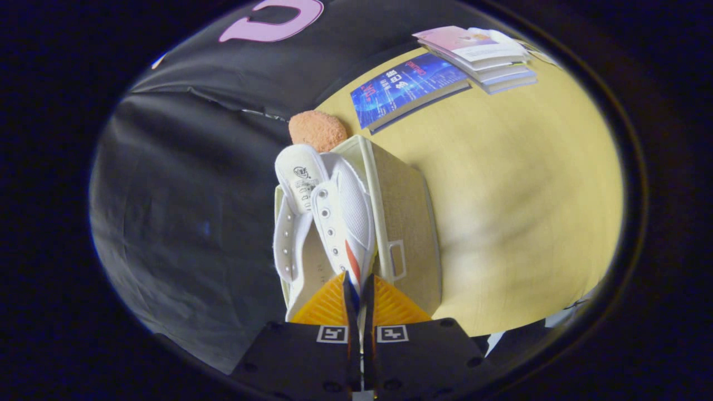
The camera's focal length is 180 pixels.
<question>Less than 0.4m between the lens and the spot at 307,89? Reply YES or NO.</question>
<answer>NO</answer>
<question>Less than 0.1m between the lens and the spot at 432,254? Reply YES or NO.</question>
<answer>NO</answer>
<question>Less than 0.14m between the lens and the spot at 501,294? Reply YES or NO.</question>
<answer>NO</answer>
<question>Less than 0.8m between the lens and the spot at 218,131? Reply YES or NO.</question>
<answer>YES</answer>
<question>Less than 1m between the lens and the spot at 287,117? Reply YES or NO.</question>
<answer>YES</answer>
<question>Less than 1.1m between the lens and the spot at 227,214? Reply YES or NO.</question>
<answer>YES</answer>
